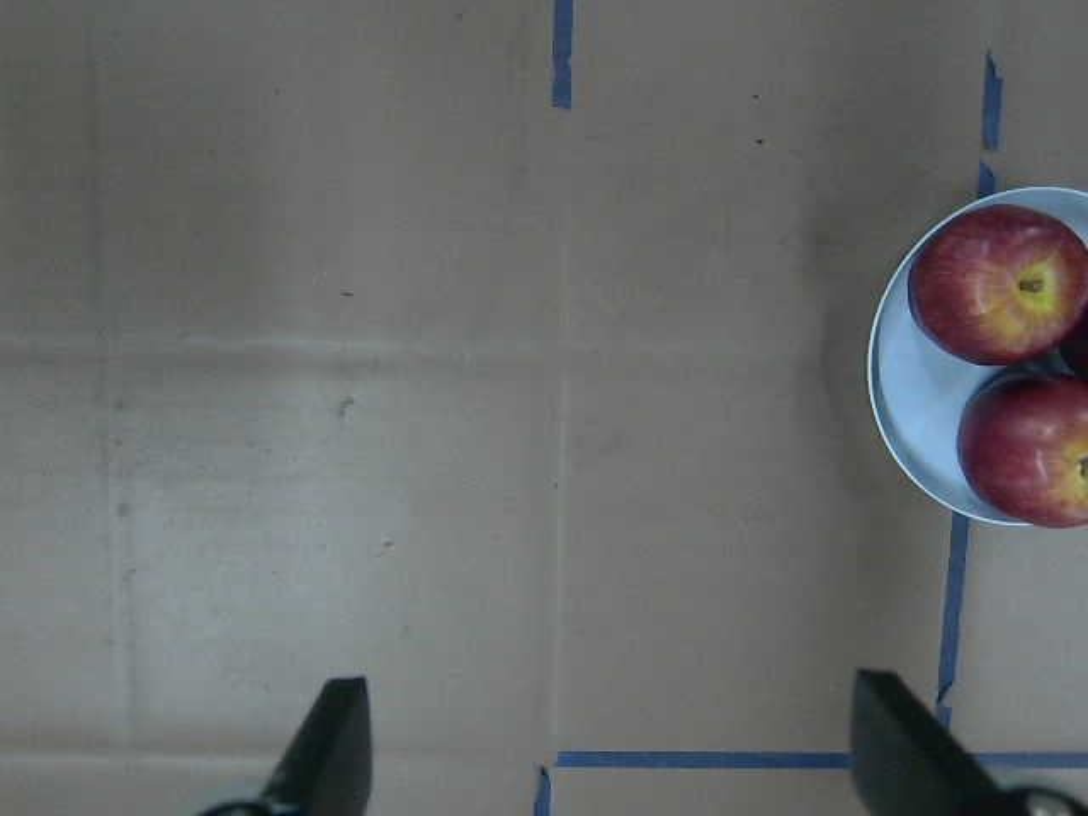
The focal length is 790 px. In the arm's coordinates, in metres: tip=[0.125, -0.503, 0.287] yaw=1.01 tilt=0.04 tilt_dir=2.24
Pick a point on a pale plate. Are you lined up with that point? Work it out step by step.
Pale plate: pixel (910, 408)
Going straight down, the gripper lands at: (564, 485)
Error right in the image ≈ 0.195 m
Error up in the image ≈ 0.040 m
Image right, in the arm's axes = (cos(yaw), sin(yaw)) = (cos(1.01), sin(1.01)) = (0.532, 0.847)
Image up, in the arm's axes = (-sin(yaw), cos(yaw)) = (-0.847, 0.532)
Move = error right × image right + error up × image up = 0.195 × (0.532, 0.847) + 0.040 × (-0.847, 0.532) = (0.070, 0.186) m
New position = tip + move = (0.125, -0.503) + (0.070, 0.186) = (0.195, -0.317) m
Distance to move = √(0.070² + 0.186²) = 0.199 m
Lined up (within 0.02 m)? 0.199 ≥ 0.02, so no
